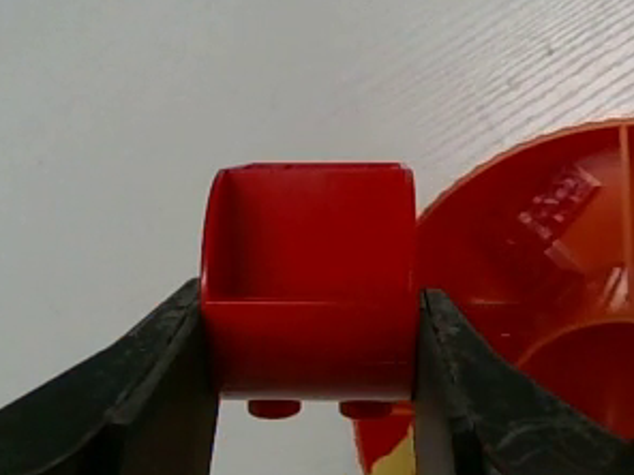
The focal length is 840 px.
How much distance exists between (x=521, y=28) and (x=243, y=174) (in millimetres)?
186

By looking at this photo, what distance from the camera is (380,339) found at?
0.135 metres

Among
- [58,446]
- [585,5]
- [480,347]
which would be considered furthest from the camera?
[585,5]

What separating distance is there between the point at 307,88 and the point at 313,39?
0.064 feet

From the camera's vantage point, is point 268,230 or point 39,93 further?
point 39,93

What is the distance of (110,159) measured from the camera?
0.374 meters

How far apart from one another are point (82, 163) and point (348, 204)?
264 mm

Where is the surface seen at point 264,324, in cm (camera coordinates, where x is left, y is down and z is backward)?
(0.8, 1.4, -13.5)

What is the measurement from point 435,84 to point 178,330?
0.705 ft

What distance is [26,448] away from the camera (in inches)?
3.10

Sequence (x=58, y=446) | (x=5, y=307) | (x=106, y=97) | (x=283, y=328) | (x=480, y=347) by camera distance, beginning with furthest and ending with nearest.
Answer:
(x=5, y=307) → (x=106, y=97) → (x=283, y=328) → (x=480, y=347) → (x=58, y=446)

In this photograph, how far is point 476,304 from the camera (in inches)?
8.96

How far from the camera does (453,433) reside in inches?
3.27

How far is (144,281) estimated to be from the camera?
14.65 inches

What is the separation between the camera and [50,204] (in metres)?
0.390

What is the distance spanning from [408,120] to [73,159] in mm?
158

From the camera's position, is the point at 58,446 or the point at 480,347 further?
the point at 480,347

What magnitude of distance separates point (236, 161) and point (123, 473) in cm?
27.0

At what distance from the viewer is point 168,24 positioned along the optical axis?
0.356 meters

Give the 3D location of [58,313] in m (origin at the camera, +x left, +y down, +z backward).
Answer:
(0.119, 0.035, -0.393)

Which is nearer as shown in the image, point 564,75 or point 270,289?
point 270,289

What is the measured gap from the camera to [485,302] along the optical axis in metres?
0.227

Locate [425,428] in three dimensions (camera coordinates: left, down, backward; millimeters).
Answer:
(-15, 26, -114)
